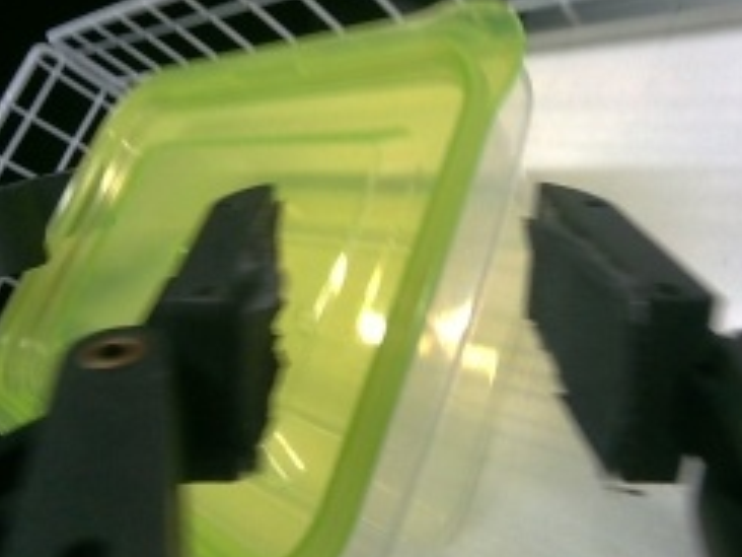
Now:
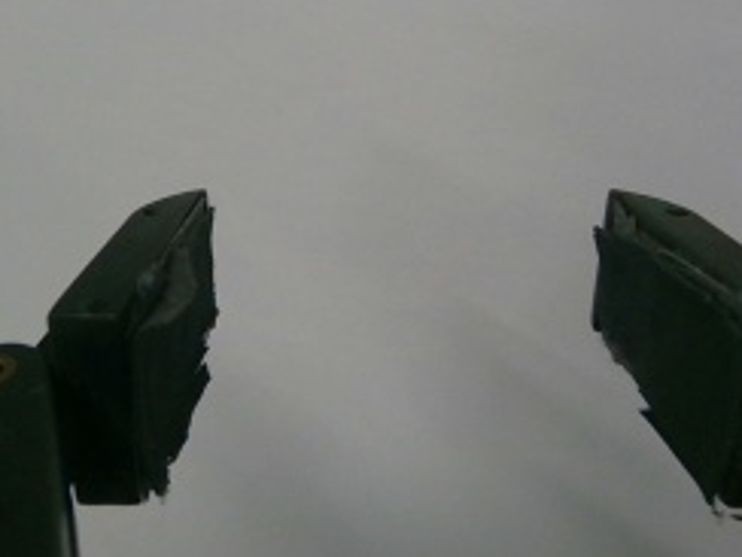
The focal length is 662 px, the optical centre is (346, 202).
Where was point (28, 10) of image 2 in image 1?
out of view
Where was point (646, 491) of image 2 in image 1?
out of view
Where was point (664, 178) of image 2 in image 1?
out of view
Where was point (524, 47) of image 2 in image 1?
out of view
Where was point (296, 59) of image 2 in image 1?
out of view
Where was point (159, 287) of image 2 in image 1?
on the gripper
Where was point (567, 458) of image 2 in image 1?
out of view
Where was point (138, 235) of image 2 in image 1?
on the gripper
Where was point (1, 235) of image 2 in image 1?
out of view
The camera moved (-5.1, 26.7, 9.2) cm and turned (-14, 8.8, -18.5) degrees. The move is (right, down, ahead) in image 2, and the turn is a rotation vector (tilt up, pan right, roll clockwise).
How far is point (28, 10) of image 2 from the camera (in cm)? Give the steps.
In image 1: out of view, so can't triangulate
Depth by eye ≈ 30.1 cm
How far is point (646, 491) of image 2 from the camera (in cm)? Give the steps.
In image 1: out of view, so can't triangulate
Depth by eye ≈ 13.5 cm
